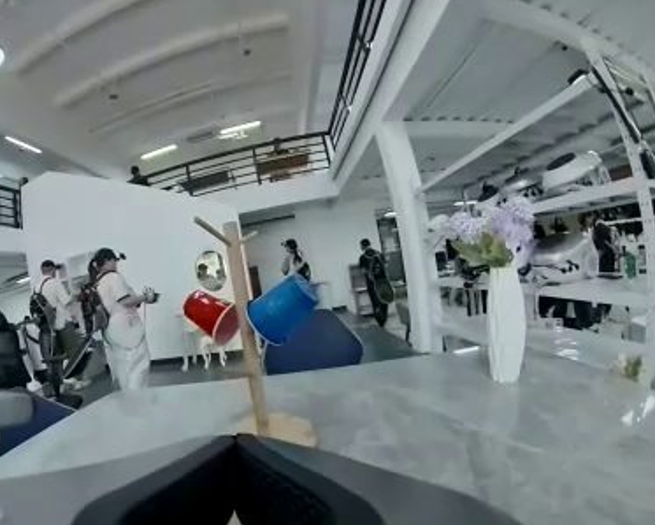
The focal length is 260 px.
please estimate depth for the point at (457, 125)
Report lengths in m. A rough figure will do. The point at (457, 125) sits about 3.53 meters away.
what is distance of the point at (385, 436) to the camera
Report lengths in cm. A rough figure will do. Its depth is about 35 centimeters.
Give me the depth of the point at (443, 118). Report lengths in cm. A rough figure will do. 348 centimeters from the camera.
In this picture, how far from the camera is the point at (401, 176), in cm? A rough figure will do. 277 centimeters from the camera.
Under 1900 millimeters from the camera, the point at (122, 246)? No.
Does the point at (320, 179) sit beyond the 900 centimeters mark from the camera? No.
